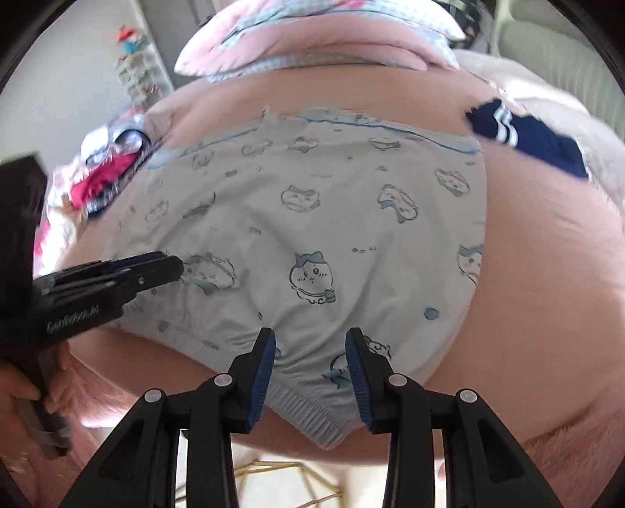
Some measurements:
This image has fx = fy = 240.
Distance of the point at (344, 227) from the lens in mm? I'd estimate 173 mm.
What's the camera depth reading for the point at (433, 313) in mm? Around 127 mm.
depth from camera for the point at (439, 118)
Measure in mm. Looks like 261 mm.
